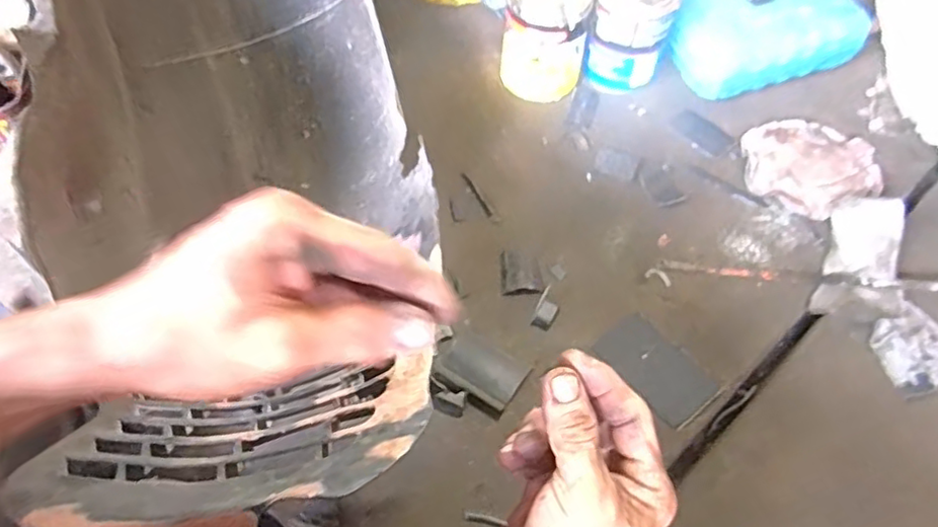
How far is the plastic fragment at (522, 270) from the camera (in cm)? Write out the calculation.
Edges: (500, 281), (544, 281)
Real span: about 4.8 cm
Apparent span = 544 - 500 = 44 px
Focal length: about 650 px
Distance from the camera = focal length * real span / apparent span = 650 * 4.8 / 44 = 70.9 cm
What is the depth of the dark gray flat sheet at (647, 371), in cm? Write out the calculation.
Edges: (613, 326), (701, 412)
Real span: about 12.2 cm
Apparent span = sqrt((701 - 613)^2 + (412 - 326)^2) = 123 px
Distance from the camera = focal length * real span / apparent span = 650 * 12.2 / 123 = 64.5 cm
